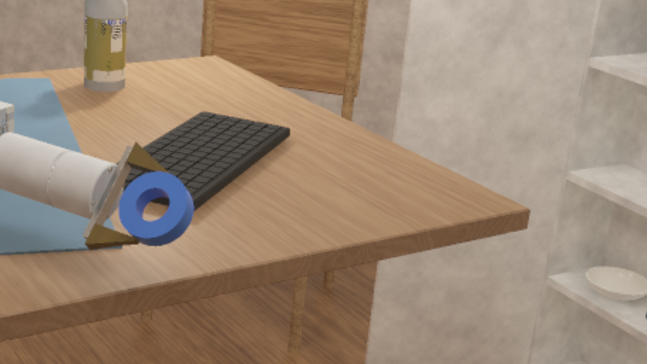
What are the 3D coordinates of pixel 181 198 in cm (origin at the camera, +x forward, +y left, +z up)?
(92.0, 12.4, -1.4)

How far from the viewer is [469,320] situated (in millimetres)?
2458

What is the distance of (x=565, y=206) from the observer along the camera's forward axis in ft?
7.863

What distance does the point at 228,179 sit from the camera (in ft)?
4.025

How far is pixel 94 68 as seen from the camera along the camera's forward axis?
153.6 cm

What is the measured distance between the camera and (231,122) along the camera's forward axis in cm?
139.8

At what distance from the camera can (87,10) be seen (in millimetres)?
1514

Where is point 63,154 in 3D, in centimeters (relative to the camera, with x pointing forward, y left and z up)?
(95.4, 23.8, 2.5)

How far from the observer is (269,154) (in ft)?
4.449

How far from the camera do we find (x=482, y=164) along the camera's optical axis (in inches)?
91.23

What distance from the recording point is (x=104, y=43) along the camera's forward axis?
152.1 centimetres
